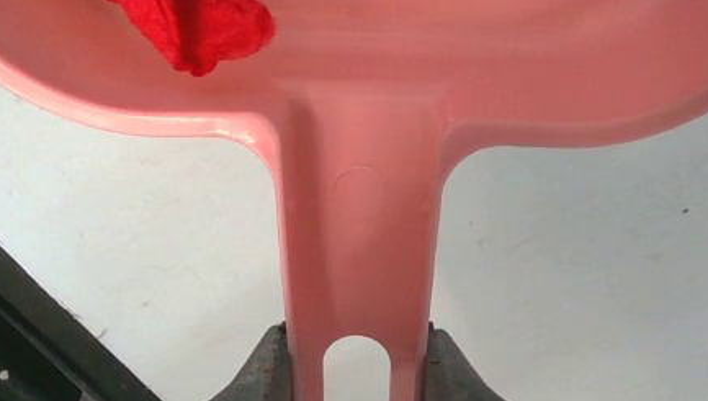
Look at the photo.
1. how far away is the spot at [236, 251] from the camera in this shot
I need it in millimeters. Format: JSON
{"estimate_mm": 220}
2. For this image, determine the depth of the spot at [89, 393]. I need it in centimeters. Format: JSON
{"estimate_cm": 25.3}
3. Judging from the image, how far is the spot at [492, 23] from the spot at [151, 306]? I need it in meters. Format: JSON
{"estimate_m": 0.145}
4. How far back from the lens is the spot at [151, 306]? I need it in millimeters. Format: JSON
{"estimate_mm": 225}
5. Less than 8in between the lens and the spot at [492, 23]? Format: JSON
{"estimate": true}
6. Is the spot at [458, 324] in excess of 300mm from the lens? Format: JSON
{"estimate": false}
